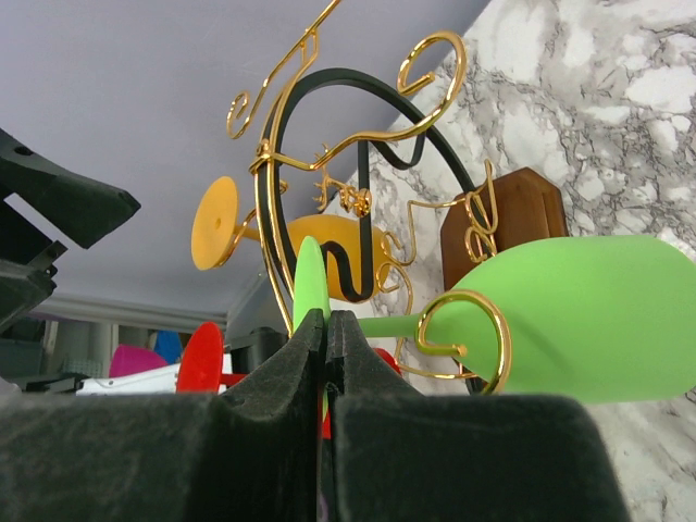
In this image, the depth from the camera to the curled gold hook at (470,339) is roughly 175mm.
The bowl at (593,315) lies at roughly 166mm from the camera.
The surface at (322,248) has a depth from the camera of 274mm.
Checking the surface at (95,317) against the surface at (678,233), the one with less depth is the surface at (678,233).
